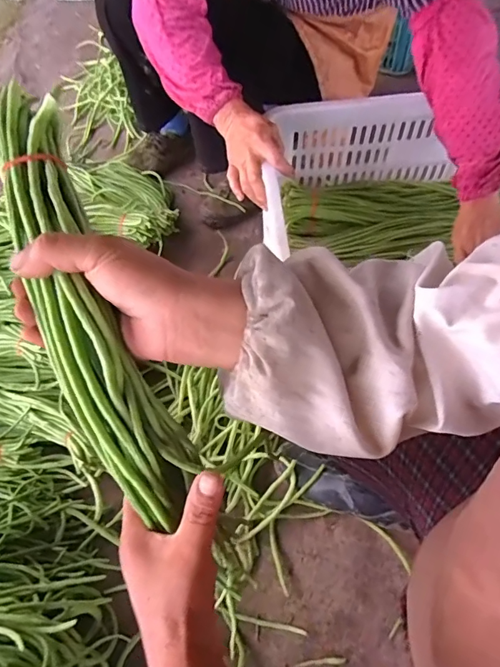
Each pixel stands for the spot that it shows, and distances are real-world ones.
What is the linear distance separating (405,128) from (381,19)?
302 millimetres

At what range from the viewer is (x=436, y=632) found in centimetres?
32.5

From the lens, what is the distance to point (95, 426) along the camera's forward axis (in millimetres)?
294

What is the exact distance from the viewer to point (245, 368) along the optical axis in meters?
0.286

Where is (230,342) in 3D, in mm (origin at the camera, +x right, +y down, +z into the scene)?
(-13, 7, 304)

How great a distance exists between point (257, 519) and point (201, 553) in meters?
0.445

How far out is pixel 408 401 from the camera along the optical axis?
0.303 m

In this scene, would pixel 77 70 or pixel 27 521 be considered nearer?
pixel 27 521

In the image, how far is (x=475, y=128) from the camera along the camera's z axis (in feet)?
2.240

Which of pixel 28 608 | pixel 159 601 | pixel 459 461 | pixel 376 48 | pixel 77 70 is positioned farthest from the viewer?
pixel 77 70

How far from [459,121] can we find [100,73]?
1.211 m

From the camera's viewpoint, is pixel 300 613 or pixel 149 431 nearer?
pixel 149 431

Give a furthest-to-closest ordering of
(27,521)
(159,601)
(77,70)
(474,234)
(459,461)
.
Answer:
(77,70) → (474,234) → (27,521) → (459,461) → (159,601)

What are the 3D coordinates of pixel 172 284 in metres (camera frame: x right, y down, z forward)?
(-0.050, -0.032, 0.286)

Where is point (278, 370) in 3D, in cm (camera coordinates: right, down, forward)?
(1.7, 2.3, 27.5)

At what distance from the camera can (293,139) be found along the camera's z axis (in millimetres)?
772

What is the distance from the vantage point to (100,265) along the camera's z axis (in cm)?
27.7

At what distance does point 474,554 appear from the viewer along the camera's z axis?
29.4 centimetres

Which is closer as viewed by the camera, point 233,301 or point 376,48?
point 233,301

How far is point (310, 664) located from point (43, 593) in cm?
38.3

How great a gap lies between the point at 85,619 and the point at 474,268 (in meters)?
0.669

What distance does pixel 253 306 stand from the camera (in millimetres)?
289

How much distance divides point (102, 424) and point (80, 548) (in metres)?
0.510
